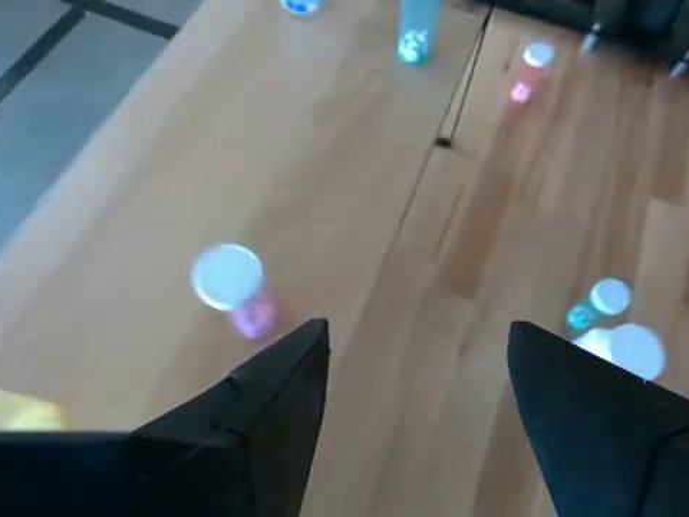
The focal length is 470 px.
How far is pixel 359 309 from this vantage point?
0.24m

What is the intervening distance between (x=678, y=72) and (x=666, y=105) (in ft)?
0.17

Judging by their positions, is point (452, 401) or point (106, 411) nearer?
point (106, 411)

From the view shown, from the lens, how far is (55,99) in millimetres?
1556

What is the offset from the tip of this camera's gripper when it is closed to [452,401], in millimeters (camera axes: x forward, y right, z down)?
(257, 67, 95)

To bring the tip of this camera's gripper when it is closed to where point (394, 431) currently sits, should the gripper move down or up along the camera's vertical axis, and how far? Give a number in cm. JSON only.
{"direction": "down", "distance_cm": 11.4}

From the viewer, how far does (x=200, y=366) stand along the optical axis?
0.24 metres

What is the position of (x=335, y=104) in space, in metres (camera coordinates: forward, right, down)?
(0.303, -0.005, -0.100)

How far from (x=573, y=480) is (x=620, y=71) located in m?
0.58

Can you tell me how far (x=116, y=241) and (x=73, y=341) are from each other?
56mm

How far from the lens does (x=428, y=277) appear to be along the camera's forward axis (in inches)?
16.15

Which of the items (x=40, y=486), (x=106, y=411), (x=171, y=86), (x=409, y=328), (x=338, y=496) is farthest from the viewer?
(x=409, y=328)

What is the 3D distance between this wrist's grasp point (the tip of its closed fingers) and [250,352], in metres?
0.15

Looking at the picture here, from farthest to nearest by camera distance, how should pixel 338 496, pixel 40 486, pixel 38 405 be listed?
pixel 338 496, pixel 38 405, pixel 40 486

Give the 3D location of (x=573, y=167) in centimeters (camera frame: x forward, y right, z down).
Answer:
(45.6, 23.4, -9.3)

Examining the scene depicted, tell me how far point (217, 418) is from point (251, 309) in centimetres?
14.7

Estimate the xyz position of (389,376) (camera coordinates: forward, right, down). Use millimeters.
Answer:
(375, 37, 96)

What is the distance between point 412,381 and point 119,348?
8.65 inches

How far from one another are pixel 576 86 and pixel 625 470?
1.769ft

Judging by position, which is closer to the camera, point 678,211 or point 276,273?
point 276,273

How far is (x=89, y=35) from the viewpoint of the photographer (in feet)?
5.52

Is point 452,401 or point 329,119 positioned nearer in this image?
point 329,119

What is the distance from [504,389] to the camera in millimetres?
367

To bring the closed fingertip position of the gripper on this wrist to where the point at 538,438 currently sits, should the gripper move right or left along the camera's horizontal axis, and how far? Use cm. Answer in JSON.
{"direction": "right", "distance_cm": 1.8}

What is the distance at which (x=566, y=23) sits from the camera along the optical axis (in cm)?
53.3

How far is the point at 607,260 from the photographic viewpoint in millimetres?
412

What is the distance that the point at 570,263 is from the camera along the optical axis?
16.20 inches
